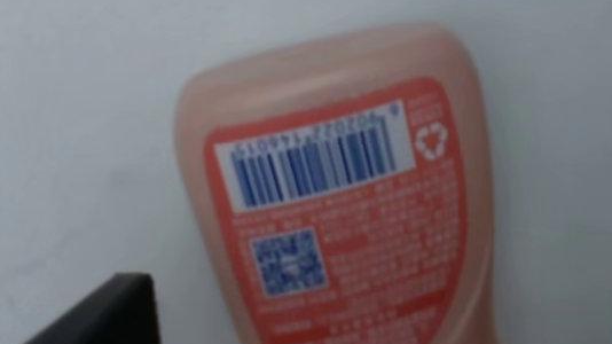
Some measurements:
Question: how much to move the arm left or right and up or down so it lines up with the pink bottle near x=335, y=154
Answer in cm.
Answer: Left by 1.0 cm; up by 2.5 cm

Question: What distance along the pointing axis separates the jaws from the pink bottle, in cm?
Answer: About 0.9 cm

